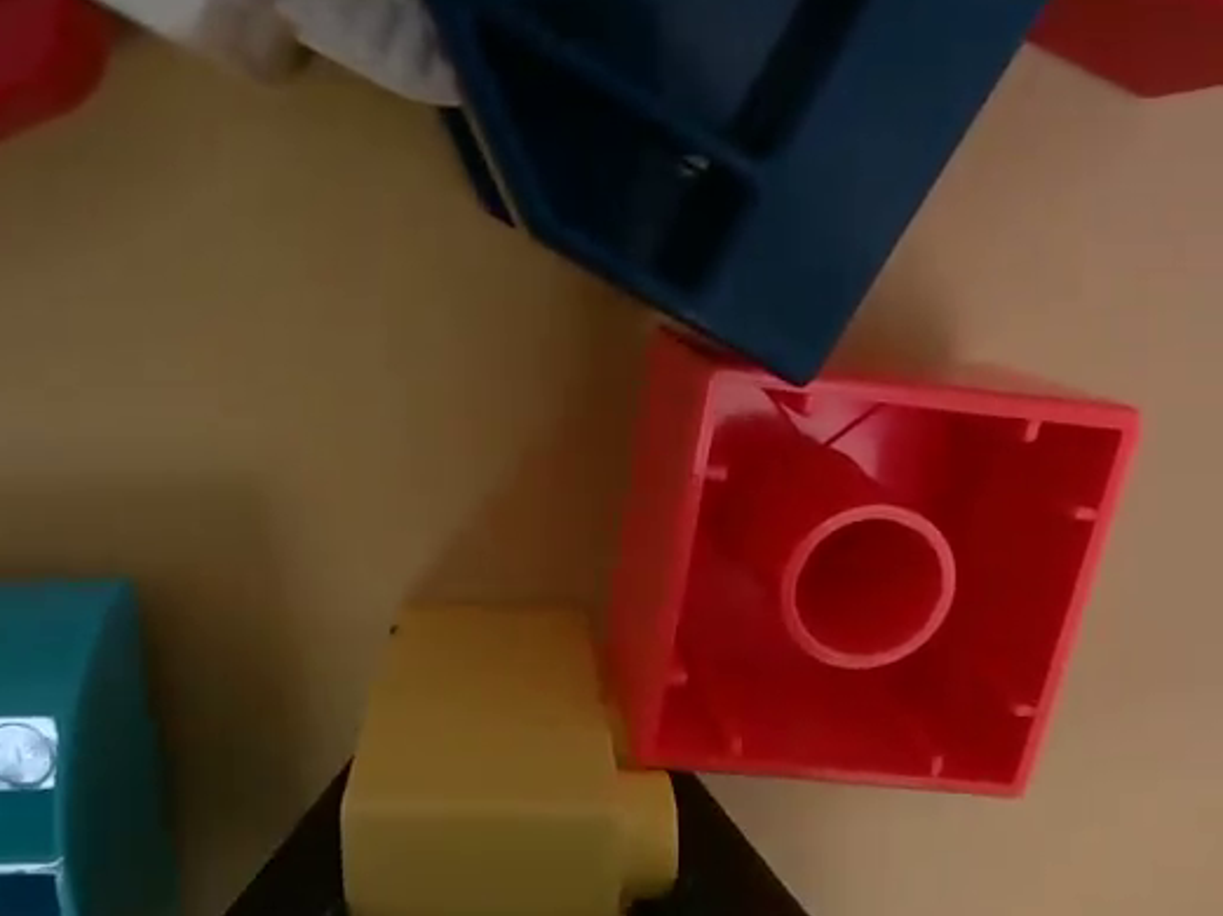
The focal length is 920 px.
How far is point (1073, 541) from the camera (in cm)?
6.7
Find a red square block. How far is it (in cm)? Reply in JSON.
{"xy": [1142, 10], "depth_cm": 6.6}
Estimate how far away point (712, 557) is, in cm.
8.1
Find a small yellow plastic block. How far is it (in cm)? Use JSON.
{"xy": [498, 837], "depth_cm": 6.3}
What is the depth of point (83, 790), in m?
0.075
